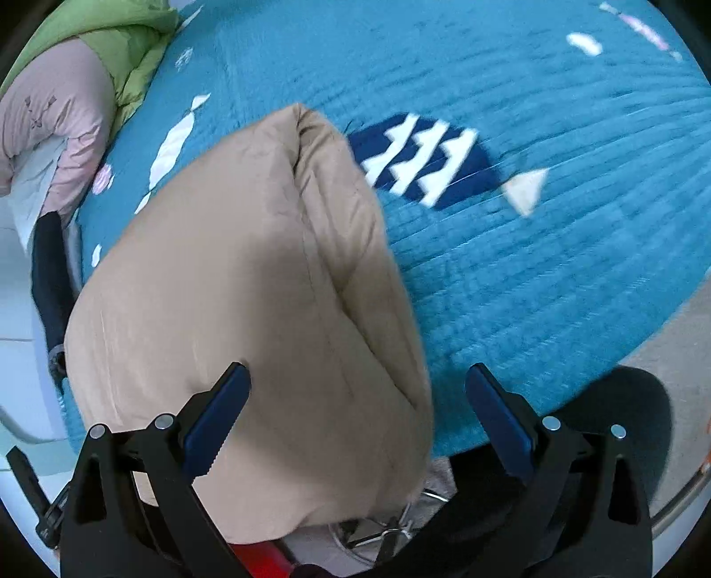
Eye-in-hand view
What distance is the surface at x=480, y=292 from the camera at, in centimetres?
The surface at x=480, y=292 sits about 14.0 centimetres away.

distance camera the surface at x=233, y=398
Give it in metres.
0.099 metres or so.

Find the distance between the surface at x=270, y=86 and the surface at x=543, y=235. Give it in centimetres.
Approximately 26.4 centimetres.

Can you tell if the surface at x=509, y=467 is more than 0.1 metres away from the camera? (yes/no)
No

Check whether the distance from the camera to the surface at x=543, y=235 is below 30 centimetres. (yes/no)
Yes

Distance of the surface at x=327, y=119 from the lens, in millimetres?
175 millimetres, roughly.

